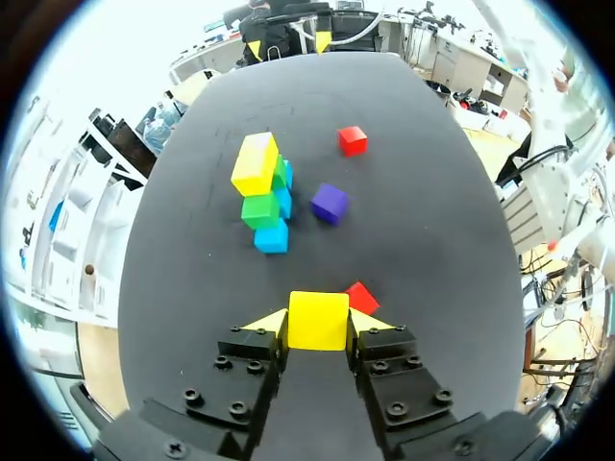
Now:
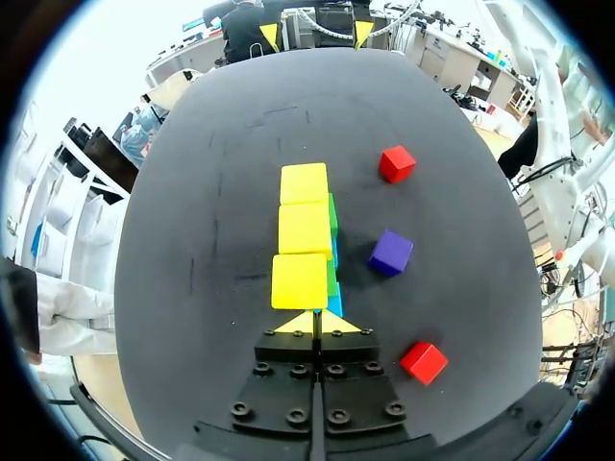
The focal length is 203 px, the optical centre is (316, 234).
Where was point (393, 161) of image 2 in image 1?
[345, 137]
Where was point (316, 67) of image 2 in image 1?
[311, 70]
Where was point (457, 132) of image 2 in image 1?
[430, 117]
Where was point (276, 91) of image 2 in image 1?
[273, 91]
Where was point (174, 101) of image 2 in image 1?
[193, 98]
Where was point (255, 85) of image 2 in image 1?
[258, 86]
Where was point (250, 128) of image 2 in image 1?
[247, 120]
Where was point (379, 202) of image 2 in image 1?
[333, 170]
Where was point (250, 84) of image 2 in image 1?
[254, 86]
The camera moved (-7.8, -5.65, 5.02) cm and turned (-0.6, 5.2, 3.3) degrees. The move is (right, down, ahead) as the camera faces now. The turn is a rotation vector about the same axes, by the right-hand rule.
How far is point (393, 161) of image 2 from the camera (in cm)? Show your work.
In image 1: (345, 137)
Lens distortion: too large to triangulate
Depth ≈ 20.5 cm
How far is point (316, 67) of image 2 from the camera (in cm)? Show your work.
In image 1: (311, 70)
Lens distortion: too large to triangulate
Depth ≈ 35.9 cm
